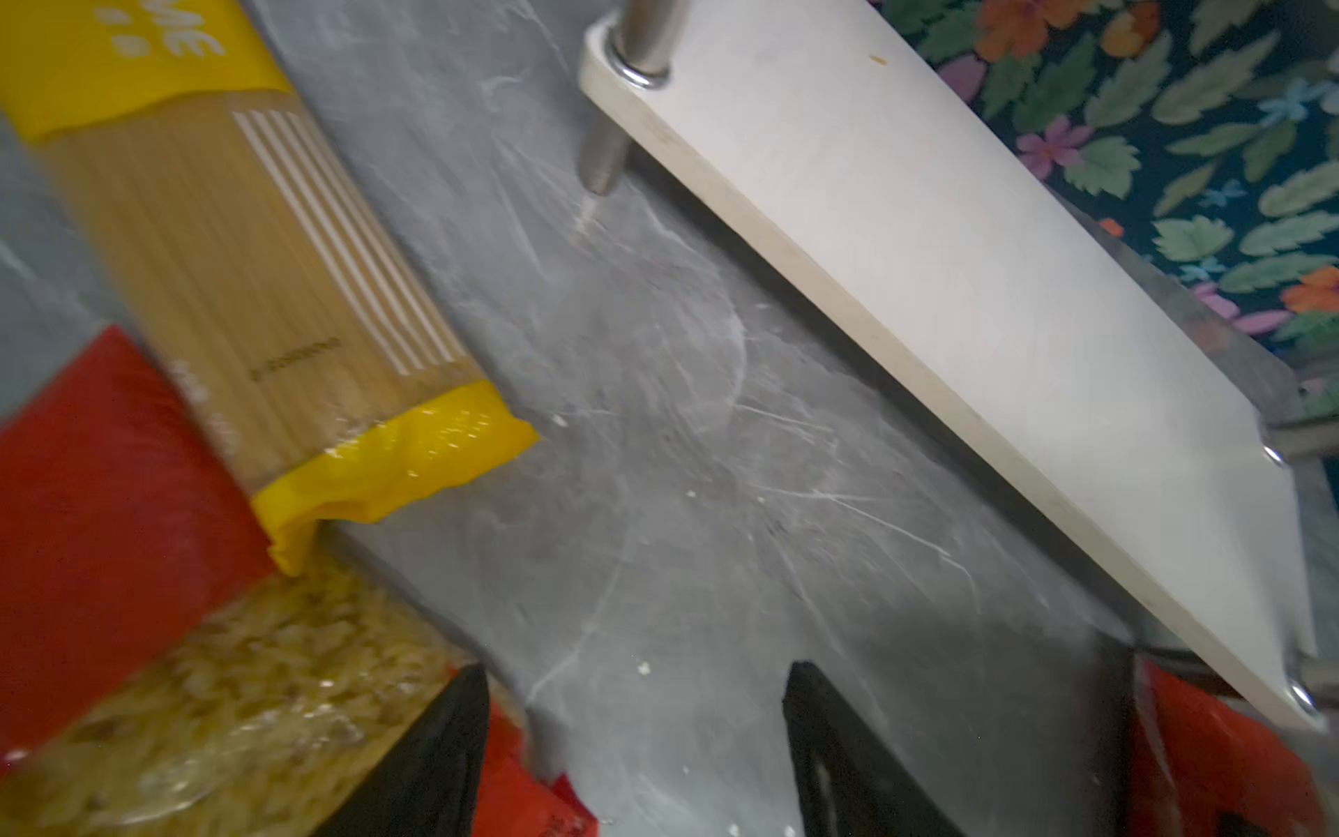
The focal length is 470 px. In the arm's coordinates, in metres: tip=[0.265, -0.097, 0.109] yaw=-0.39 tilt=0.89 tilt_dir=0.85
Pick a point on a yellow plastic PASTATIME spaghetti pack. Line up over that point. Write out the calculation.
Yellow plastic PASTATIME spaghetti pack: pixel (351, 413)
Where the gripper would land: (540, 655)
Error right in the image ≈ -0.072 m
Error up in the image ≈ 0.070 m
Image right, in the arm's axes = (cos(yaw), sin(yaw)) = (cos(-0.39), sin(-0.39)) = (0.925, -0.380)
Image up, in the arm's axes = (-sin(yaw), cos(yaw)) = (0.380, 0.925)
Move = error right × image right + error up × image up = -0.072 × (0.925, -0.380) + 0.070 × (0.380, 0.925) = (-0.040, 0.092) m
Target = tip + move = (0.265, -0.097) + (-0.040, 0.092) = (0.225, -0.005) m
Length of the move = √((-0.040)² + 0.092²) = 0.100 m
Lined up already (within 0.02 m)? 0.100 ≥ 0.02, so no
